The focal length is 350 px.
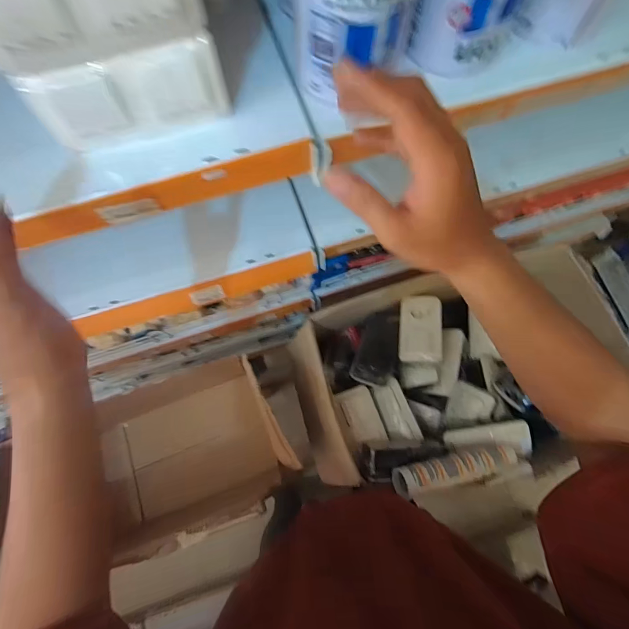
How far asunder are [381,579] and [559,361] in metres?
0.242

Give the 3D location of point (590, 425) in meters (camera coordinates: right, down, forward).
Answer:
(0.227, 0.092, 0.288)

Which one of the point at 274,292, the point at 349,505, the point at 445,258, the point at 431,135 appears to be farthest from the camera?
the point at 274,292

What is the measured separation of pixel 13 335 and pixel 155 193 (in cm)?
17.2

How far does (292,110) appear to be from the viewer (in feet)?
1.264

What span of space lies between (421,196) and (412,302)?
0.565 m

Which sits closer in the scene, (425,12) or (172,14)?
(172,14)

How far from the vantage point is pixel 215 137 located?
37.6cm

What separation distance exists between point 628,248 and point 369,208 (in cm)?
172.3

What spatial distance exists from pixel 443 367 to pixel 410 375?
0.268 feet

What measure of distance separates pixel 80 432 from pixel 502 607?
0.350 m

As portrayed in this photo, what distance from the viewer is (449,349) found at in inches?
29.74

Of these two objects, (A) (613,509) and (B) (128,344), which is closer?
(A) (613,509)

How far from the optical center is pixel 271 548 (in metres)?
0.497

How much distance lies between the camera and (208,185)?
0.331 meters

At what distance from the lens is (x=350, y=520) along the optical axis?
1.500 ft

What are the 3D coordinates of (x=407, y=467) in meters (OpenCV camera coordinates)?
(0.143, 0.237, 0.540)

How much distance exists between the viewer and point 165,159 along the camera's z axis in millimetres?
359

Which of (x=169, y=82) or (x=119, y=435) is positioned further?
(x=119, y=435)

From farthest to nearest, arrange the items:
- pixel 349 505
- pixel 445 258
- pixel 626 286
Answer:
pixel 626 286
pixel 349 505
pixel 445 258

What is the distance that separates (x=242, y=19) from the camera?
375 mm

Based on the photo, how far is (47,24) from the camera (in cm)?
22.6

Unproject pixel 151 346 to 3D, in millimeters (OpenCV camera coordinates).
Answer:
(-349, 69, 746)
